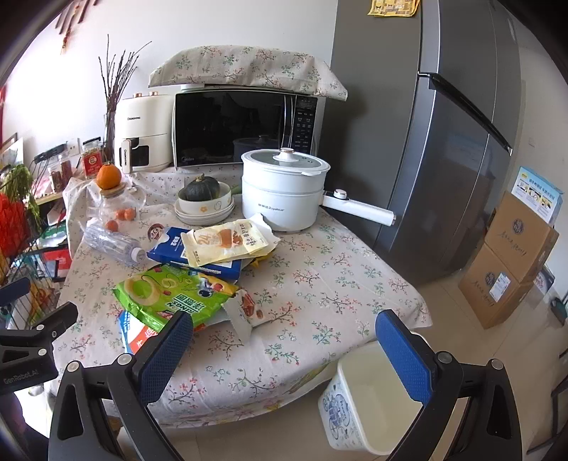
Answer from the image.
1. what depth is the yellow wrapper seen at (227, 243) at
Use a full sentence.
The yellow wrapper seen at (227, 243) appears at a camera distance of 39.4 centimeters.
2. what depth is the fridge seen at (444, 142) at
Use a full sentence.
The fridge seen at (444, 142) appears at a camera distance of 43.5 centimeters.
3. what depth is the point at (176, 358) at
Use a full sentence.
The point at (176, 358) appears at a camera distance of 8.9 centimeters.
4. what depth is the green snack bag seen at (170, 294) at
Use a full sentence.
The green snack bag seen at (170, 294) appears at a camera distance of 29.2 centimeters.
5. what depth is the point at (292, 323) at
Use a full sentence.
The point at (292, 323) appears at a camera distance of 35.2 centimeters.
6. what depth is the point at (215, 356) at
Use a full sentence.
The point at (215, 356) appears at a camera distance of 28.4 centimeters.
